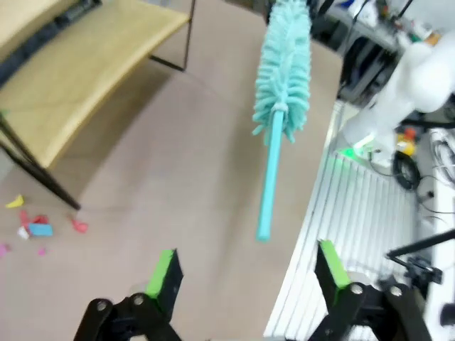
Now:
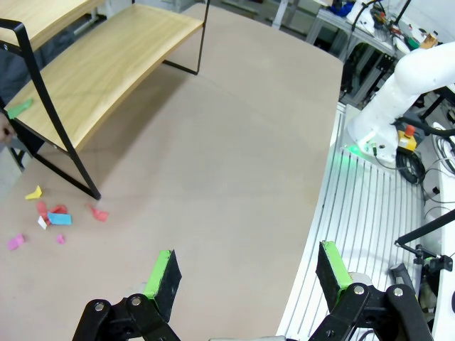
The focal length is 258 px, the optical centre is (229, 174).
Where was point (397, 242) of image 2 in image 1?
[387, 254]
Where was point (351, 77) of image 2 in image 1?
[350, 70]
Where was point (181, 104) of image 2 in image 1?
[166, 106]
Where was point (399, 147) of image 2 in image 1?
[395, 151]
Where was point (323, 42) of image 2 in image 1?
[322, 34]
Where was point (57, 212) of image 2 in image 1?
[38, 222]
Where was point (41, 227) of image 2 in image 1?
[23, 238]
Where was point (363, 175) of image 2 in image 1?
[356, 181]
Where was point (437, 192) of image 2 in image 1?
[431, 196]
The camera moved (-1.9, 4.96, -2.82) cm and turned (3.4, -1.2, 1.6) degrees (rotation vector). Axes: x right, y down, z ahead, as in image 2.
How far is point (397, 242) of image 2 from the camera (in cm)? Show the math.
Match in image 1: (387, 254)
Lens distortion: too large to triangulate
Estimated depth ≈ 56.4 cm
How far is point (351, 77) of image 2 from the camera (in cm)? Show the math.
Match in image 1: (350, 70)
Lens distortion: too large to triangulate
Estimated depth ≈ 203.7 cm
